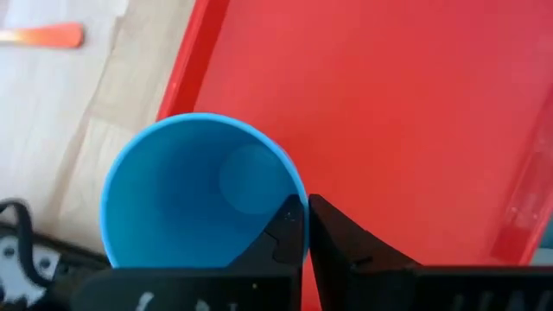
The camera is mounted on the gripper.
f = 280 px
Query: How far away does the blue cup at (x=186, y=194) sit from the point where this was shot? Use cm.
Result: The depth is 14.7 cm.
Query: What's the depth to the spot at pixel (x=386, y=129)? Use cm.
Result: Looks like 26.7 cm.
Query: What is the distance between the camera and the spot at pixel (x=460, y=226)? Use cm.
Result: 28.3 cm, roughly.
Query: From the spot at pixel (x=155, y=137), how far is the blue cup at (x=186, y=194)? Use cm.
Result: roughly 5.2 cm
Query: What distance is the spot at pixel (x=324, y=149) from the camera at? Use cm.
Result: Close to 26.6 cm.
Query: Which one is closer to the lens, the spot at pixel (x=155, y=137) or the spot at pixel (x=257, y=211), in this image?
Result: I'd say the spot at pixel (x=155, y=137).
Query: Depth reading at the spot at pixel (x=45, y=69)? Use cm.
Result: It's 24.8 cm away.
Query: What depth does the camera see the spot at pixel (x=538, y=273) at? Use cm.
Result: Close to 3.4 cm.
